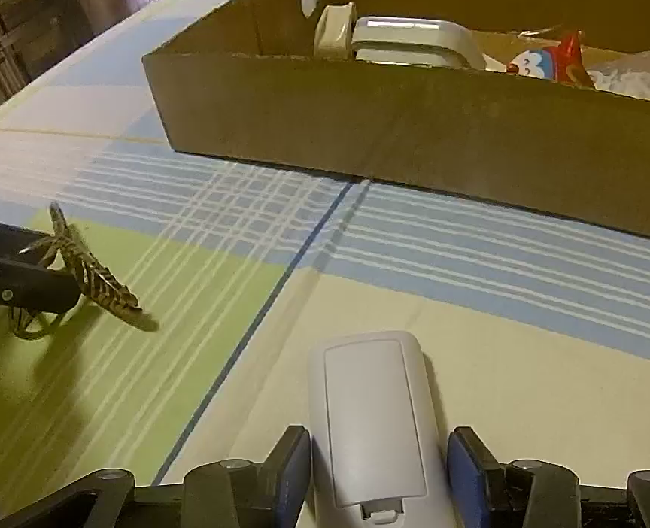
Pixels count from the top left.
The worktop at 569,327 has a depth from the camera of 19.2 cm.
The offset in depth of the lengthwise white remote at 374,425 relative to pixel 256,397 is -5.5 cm.
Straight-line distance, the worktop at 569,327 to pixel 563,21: 27.5 cm.
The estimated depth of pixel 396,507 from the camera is 12.4 cm.
